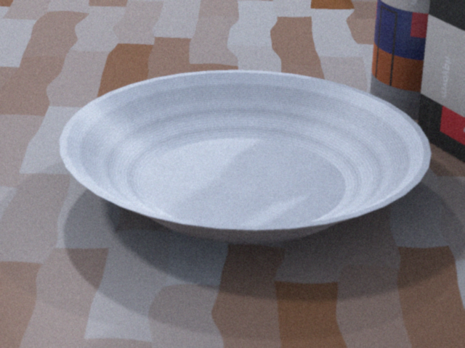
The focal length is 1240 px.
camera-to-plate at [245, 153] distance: 56.4 cm
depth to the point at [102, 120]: 55.5 cm
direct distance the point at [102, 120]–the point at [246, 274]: 11.8 cm
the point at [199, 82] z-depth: 59.2 cm
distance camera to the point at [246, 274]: 47.7 cm
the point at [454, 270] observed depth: 48.3 cm
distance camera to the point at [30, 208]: 52.1 cm
